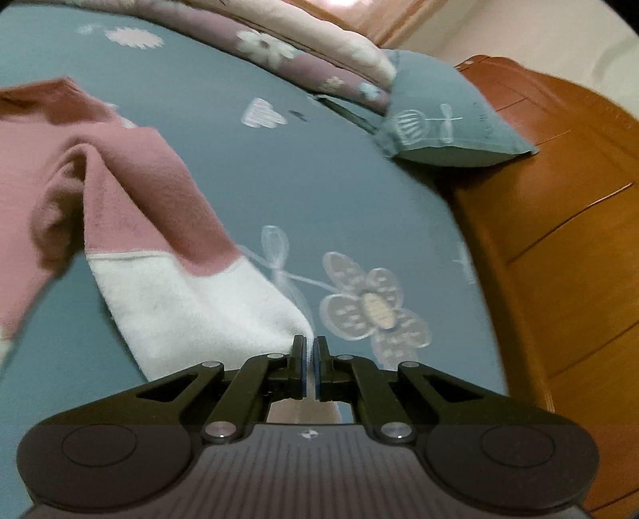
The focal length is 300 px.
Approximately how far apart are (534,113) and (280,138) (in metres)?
0.762

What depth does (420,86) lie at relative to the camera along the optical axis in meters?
0.623

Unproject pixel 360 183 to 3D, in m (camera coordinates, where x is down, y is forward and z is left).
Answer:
(-0.152, 0.481, -0.085)

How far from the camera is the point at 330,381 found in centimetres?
8.8

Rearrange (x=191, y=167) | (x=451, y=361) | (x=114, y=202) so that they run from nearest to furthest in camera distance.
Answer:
(x=114, y=202), (x=191, y=167), (x=451, y=361)

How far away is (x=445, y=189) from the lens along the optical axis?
2.390 feet

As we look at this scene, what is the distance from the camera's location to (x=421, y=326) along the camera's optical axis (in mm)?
346

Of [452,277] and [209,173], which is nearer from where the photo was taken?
[209,173]

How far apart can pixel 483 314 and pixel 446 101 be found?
51.8cm

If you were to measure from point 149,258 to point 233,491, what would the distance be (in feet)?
0.480

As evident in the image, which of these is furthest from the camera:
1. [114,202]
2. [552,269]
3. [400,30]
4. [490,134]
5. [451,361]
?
[400,30]

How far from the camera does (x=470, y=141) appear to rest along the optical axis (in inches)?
22.59

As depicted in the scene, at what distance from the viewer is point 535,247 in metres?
0.454

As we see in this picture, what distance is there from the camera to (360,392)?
72 millimetres

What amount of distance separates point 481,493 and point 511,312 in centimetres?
52.8

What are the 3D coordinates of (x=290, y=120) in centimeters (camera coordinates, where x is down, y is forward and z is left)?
(-27.8, 48.4, 3.6)

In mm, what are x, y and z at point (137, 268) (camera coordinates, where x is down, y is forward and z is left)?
(-3, 148, 98)

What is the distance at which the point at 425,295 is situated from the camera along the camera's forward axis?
39.4cm

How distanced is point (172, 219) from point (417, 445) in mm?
176

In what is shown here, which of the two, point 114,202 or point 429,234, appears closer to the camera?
point 114,202

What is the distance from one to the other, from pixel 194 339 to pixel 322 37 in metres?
0.795

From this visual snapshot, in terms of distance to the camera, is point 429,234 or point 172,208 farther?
point 429,234

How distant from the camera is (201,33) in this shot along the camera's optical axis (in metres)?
0.532
